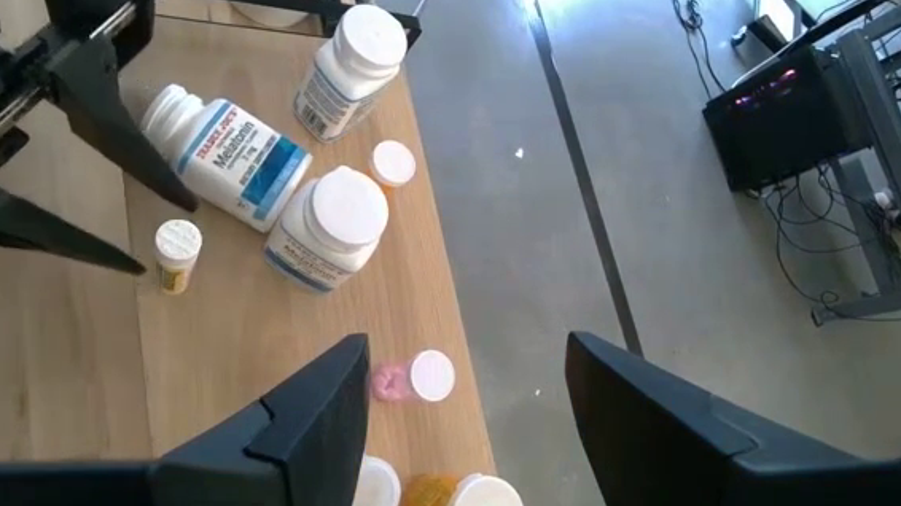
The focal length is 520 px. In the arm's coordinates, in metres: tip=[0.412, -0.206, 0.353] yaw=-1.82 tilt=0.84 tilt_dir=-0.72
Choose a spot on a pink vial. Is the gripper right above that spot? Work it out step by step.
Pink vial: at (419, 381)
Spot straight below the gripper: (272, 419)
Gap right in the image ≈ 0.061 m
Gap up in the image ≈ 0.017 m
Image right, in the arm's axes = (cos(yaw), sin(yaw)) = (cos(-1.82), sin(-1.82)) = (-0.247, -0.969)
Image up, in the arm's axes = (-sin(yaw), cos(yaw)) = (0.969, -0.247)
Move = gap right * image right + gap up * image up = 0.061 * (-0.247, -0.969) + 0.017 * (0.969, -0.247) = (0.001, -0.063) m
New position = tip + move = (0.412, -0.206) + (0.001, -0.063) = (0.413, -0.269) m
Distance to move = sqrt(0.001^2 + (-0.063)^2) = 0.063 m
Lined up (within 0.02 m)? 0.063 >= 0.02, so no
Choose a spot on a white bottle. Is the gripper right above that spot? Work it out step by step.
White bottle: at (237, 163)
Spot straight below the gripper: (272, 419)
Gap right in the image ≈ -0.042 m
Gap up in the image ≈ 0.123 m
Image right, in the arm's axes = (cos(yaw), sin(yaw)) = (cos(-1.82), sin(-1.82)) = (-0.247, -0.969)
Image up, in the arm's axes = (-sin(yaw), cos(yaw)) = (0.969, -0.247)
Move = gap right * image right + gap up * image up = -0.042 * (-0.247, -0.969) + 0.123 * (0.969, -0.247) = (0.130, 0.010) m
New position = tip + move = (0.412, -0.206) + (0.130, 0.010) = (0.542, -0.196) m
Distance to move = sqrt(0.130^2 + 0.010^2) = 0.130 m
Lined up (within 0.02 m)? 0.130 >= 0.02, so no
